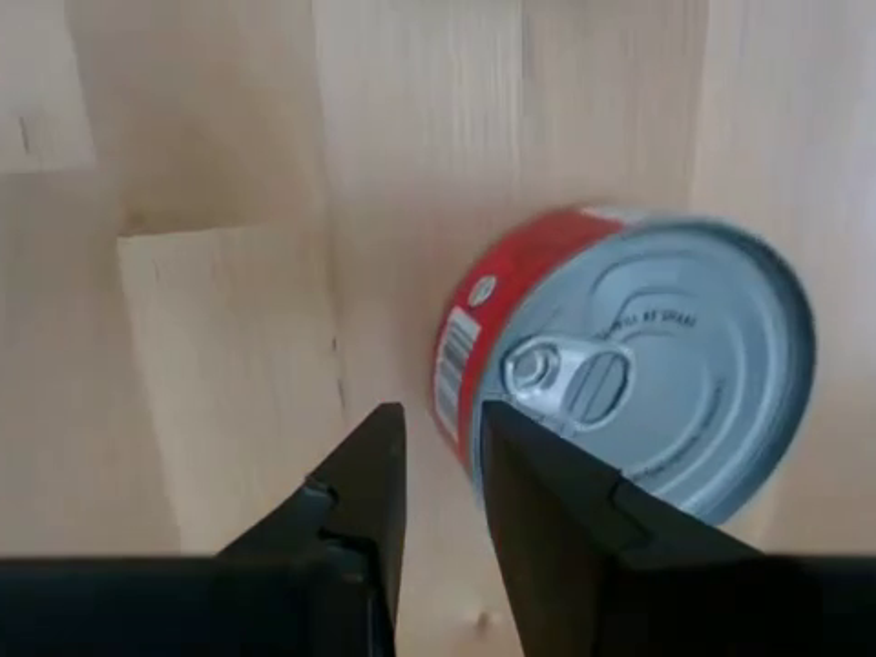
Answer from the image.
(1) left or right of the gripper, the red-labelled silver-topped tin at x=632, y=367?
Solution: right
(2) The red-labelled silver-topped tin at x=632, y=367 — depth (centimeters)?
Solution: 13.0
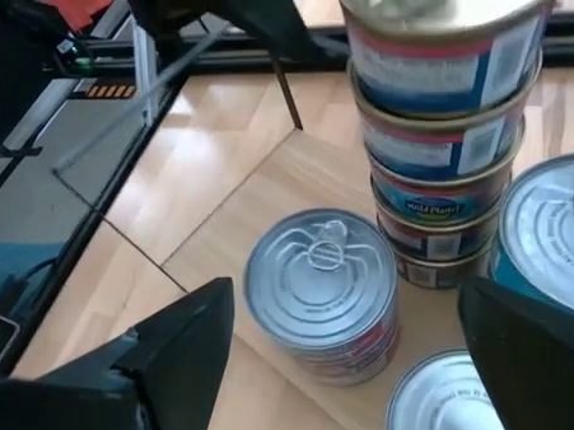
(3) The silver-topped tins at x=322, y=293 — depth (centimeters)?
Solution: 22.3
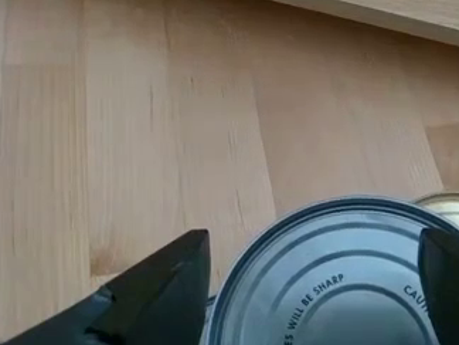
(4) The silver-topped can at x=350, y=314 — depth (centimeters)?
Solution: 13.0
